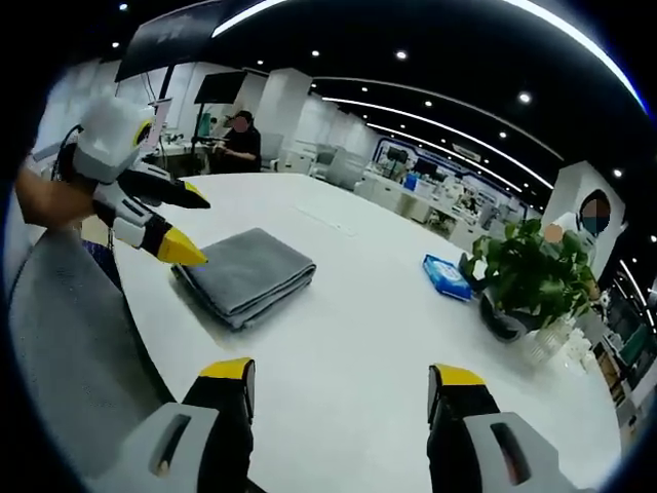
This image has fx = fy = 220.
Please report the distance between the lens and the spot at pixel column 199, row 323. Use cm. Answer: 23.7 centimeters
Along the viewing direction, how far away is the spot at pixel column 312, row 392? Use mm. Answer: 212 millimeters
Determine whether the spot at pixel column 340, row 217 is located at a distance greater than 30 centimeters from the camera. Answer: yes
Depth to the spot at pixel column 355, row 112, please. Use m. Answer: 5.580 meters
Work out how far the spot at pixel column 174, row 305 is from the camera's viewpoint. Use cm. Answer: 23.9 centimeters
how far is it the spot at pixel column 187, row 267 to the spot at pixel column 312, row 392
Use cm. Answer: 24.6 centimeters
